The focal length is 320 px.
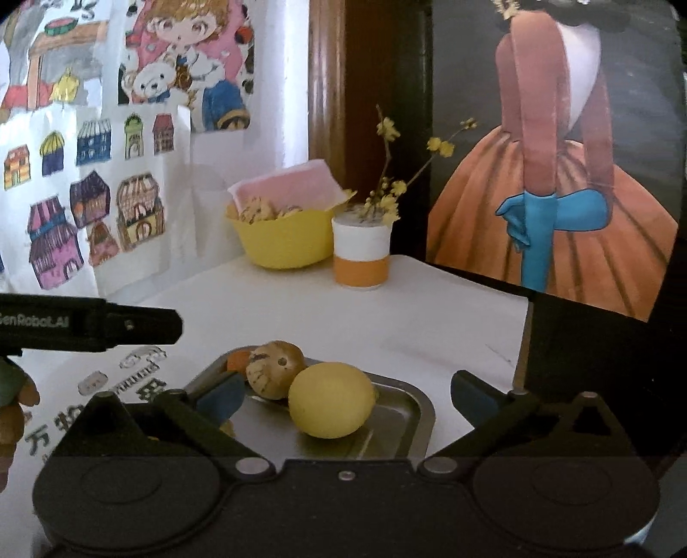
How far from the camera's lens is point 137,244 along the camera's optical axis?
1.259 feet

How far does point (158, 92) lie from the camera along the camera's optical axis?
338 millimetres

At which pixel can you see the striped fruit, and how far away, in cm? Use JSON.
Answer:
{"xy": [275, 369], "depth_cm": 24.6}

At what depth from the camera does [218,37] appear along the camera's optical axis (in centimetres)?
37.4

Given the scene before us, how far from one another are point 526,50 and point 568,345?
675mm

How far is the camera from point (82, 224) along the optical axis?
29.7 cm

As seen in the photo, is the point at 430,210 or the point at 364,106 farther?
the point at 430,210

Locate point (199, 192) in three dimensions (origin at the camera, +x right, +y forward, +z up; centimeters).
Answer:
(-23.8, 46.5, 16.8)

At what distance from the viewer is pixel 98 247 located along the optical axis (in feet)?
1.071

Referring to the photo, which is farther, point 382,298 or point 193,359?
point 382,298

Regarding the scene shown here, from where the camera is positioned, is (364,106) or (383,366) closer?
(383,366)

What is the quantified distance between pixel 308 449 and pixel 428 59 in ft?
2.448

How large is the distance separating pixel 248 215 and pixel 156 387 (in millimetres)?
265

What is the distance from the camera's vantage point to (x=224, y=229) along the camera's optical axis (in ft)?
1.734

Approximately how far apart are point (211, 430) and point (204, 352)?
0.921 feet

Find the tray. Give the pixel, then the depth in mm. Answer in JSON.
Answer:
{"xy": [412, 412], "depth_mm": 234}

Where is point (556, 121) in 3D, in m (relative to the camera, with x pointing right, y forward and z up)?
(0.420, 0.470, 0.348)

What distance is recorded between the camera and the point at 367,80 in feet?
1.759

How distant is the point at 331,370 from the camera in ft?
0.713

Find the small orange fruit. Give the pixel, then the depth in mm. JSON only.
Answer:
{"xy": [237, 359], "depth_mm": 276}
